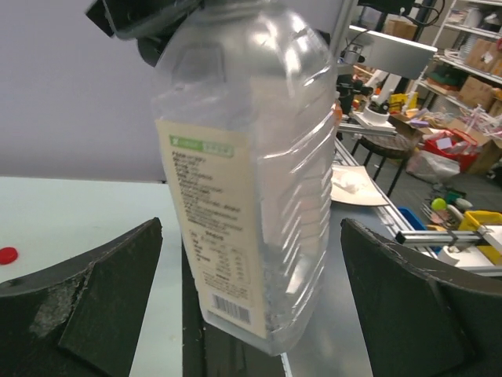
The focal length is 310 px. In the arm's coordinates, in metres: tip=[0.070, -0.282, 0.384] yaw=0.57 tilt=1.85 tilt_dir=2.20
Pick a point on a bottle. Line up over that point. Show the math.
Bottle: pixel (243, 173)
Spot straight below the gripper: (249, 227)
Gap right in the image ≈ -0.009 m
Gap up in the image ≈ 0.000 m
Image right, in the arm's axes = (cos(yaw), sin(yaw)) = (cos(0.57), sin(0.57)) = (0.842, 0.540)
Image up, in the arm's axes = (-sin(yaw), cos(yaw)) = (-0.540, 0.842)
Move = gap right × image right + gap up × image up = -0.009 × (0.842, 0.540) + 0.000 × (-0.540, 0.842) = (-0.008, -0.005) m
Target = tip + move = (0.070, -0.282) + (-0.008, -0.005) = (0.062, -0.287) m
Length of the move = √((-0.008)² + (-0.005)²) = 0.009 m
Lined up already (within 0.02 m)? 0.009 < 0.02, so yes
